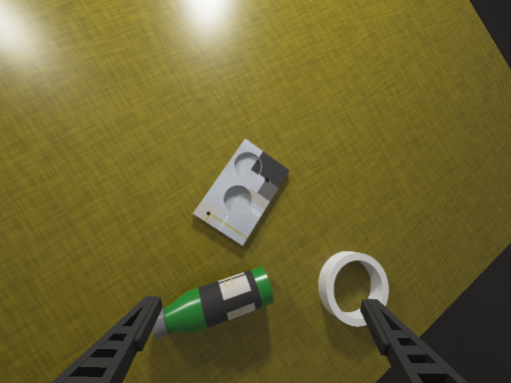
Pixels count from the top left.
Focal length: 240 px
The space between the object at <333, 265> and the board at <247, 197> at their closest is 117 mm.
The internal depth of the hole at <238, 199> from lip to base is 8 mm.
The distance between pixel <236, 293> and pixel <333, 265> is 139 mm.
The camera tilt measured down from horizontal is 75°.
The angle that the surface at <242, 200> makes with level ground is 0°.
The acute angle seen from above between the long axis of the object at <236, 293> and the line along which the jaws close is 16°.
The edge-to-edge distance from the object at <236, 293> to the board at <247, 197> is 31 mm.
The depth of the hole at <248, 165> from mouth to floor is 5 mm.
